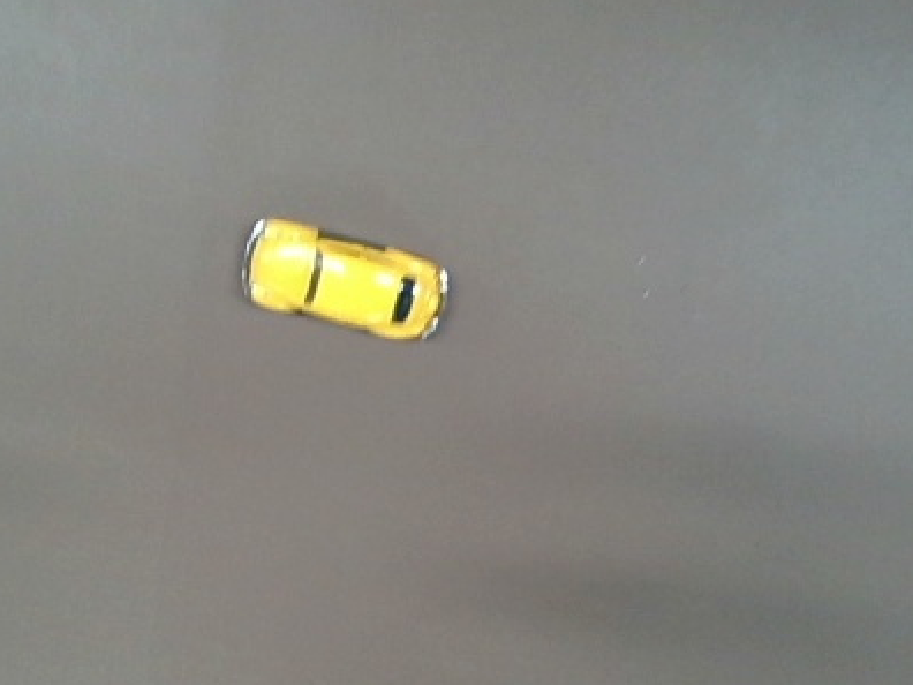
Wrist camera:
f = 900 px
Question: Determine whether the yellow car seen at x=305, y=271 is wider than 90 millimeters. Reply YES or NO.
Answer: NO.

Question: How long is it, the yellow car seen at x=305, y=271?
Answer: 113 millimeters.

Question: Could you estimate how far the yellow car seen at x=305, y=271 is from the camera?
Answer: 477 millimeters.

